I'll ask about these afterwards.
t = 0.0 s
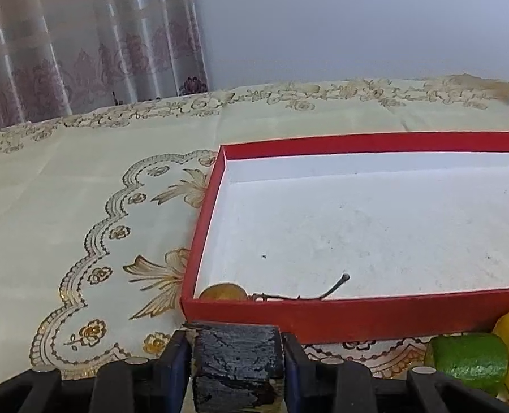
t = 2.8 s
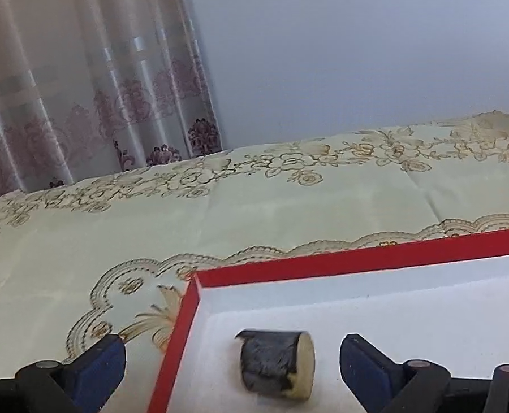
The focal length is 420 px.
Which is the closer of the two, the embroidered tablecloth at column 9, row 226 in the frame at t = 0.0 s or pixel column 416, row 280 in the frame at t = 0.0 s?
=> Pixel column 416, row 280 in the frame at t = 0.0 s
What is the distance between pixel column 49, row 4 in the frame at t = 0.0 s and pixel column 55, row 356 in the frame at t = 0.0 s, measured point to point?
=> 89.9 centimetres
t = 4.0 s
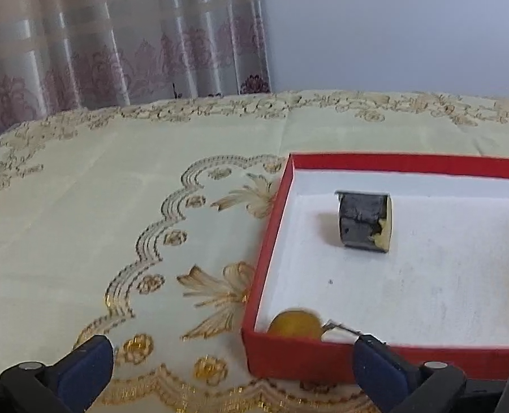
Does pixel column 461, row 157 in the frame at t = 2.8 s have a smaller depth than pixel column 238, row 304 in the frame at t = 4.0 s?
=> No
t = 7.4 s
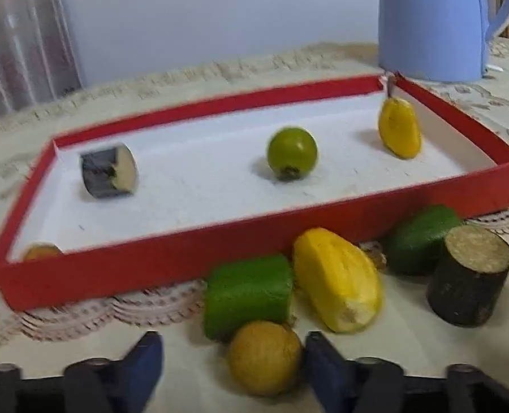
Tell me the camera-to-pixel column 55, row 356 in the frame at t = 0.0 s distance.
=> 21.1 centimetres
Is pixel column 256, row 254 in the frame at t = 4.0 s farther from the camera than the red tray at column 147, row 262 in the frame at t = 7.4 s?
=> Yes
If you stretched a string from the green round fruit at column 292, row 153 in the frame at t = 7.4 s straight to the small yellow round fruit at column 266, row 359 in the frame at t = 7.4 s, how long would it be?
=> 15.9 centimetres
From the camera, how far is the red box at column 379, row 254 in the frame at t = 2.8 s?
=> 26.0 centimetres
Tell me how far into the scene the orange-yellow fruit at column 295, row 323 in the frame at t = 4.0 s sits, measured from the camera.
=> 18.7 centimetres
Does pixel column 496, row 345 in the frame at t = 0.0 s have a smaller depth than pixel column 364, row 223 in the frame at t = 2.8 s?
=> Yes
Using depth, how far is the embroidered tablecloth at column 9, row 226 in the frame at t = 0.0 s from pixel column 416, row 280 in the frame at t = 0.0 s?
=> 34.2 centimetres
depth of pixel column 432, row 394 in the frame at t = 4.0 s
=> 7.7 centimetres
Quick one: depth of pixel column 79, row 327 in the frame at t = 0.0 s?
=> 23.1 centimetres
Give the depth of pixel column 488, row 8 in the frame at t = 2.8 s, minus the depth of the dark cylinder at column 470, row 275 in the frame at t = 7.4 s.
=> 67.9 centimetres
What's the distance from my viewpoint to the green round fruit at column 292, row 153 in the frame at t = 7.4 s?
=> 27.6 centimetres
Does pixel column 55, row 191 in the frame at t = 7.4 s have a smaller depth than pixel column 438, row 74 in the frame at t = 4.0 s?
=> Yes
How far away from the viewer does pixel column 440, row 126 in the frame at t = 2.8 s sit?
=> 53.9 centimetres
